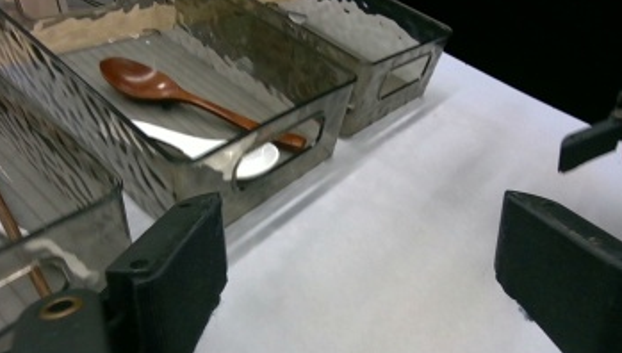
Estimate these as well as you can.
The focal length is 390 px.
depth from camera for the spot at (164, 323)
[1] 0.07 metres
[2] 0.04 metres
1
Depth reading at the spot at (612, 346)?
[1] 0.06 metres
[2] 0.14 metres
1
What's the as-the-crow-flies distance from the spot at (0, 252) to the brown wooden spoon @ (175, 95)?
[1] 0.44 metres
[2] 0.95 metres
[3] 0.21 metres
3
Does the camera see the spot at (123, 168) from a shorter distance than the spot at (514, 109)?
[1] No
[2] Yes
2
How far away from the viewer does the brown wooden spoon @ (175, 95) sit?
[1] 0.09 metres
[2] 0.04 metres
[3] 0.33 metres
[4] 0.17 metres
3
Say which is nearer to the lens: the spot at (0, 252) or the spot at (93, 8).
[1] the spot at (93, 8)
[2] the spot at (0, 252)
2
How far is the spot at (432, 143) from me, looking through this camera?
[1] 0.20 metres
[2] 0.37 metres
2
